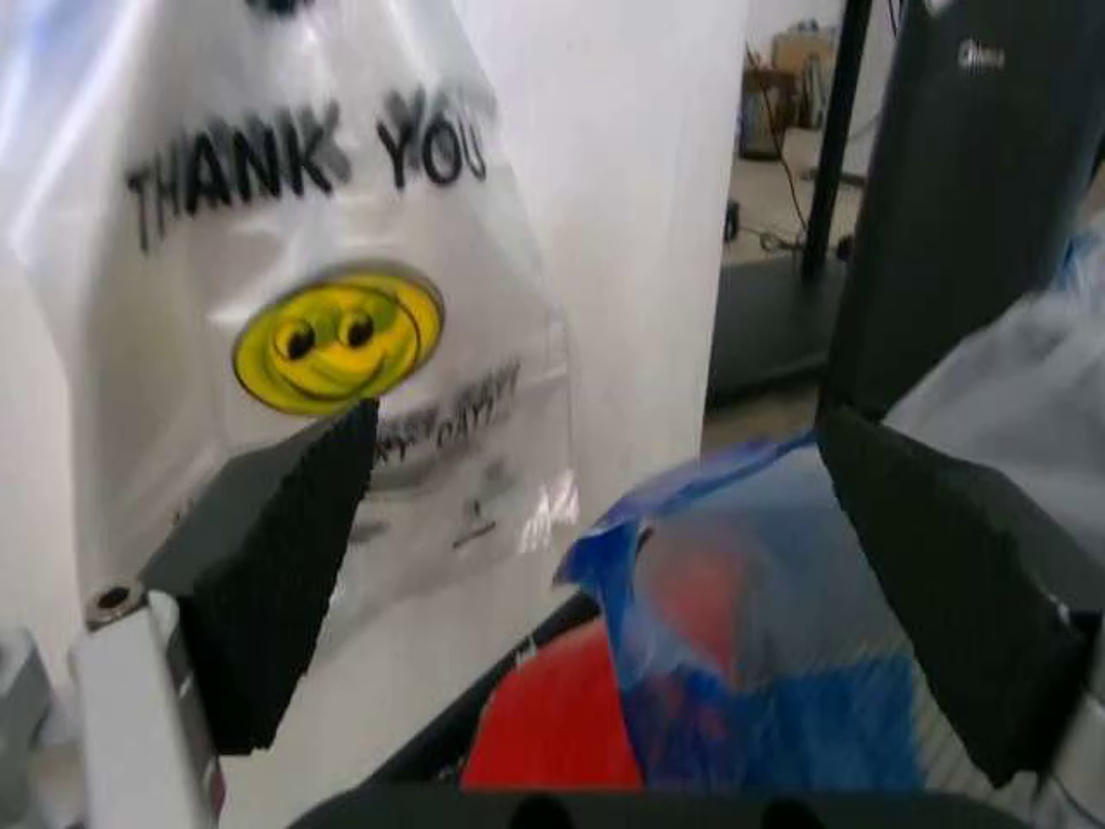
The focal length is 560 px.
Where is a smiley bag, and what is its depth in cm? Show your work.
Pixel: (266, 232)
Edge pixels: (47, 320), (560, 320)
Apparent size = 560 - 47 = 513 px
Actual size ~ 29.2 cm
Distance from the camera = focal length * actual size / apparent size = 560 * 29.2 / 513 = 31.9 cm
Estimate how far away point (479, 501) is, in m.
0.431
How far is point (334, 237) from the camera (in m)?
0.334
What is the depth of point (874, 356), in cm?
74.3
